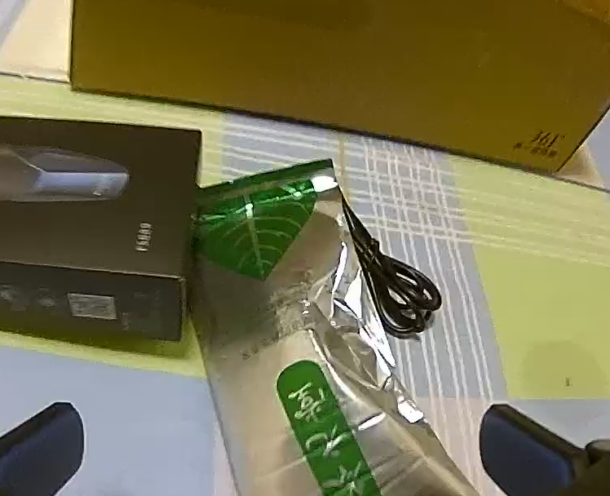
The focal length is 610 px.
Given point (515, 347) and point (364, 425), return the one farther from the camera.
point (515, 347)
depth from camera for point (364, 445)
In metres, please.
0.206
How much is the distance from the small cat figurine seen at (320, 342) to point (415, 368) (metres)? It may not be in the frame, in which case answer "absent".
absent
